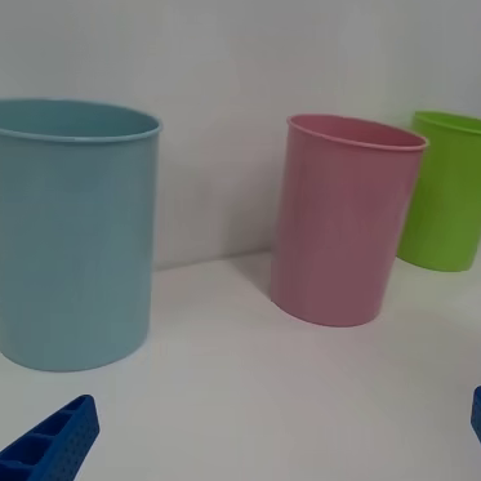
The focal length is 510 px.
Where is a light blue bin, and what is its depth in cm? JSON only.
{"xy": [67, 234], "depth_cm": 38.9}
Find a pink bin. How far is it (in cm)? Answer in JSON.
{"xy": [344, 221], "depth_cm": 51.0}
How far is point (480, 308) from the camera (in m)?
0.662
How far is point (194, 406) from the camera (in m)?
0.428
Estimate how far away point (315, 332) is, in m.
0.563
